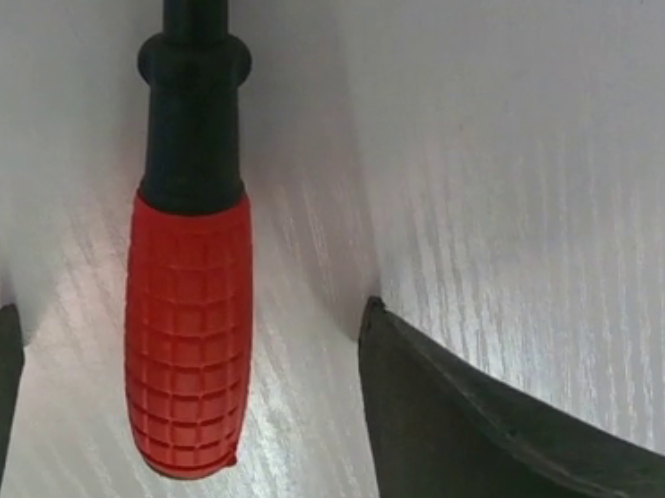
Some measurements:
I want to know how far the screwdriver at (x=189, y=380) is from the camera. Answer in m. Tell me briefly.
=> In camera coordinates, the screwdriver at (x=189, y=380) has a depth of 0.12 metres.
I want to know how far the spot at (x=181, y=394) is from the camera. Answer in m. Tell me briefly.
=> In camera coordinates, the spot at (x=181, y=394) has a depth of 0.13 metres.
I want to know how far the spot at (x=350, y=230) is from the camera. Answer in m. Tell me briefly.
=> In camera coordinates, the spot at (x=350, y=230) has a depth of 0.14 metres.
